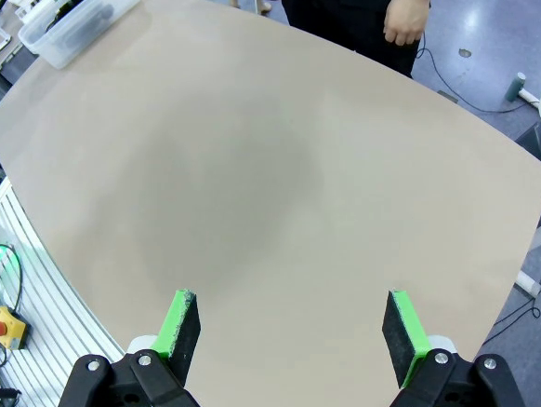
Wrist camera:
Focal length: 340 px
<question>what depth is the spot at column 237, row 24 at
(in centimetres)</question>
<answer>61.7 centimetres</answer>
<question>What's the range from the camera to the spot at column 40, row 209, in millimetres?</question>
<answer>535 millimetres</answer>
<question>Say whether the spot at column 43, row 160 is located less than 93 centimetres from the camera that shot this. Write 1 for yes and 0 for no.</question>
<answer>1</answer>
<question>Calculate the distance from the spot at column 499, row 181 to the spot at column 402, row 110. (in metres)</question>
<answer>0.182 metres</answer>
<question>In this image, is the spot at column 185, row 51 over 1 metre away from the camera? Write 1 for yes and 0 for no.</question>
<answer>0</answer>
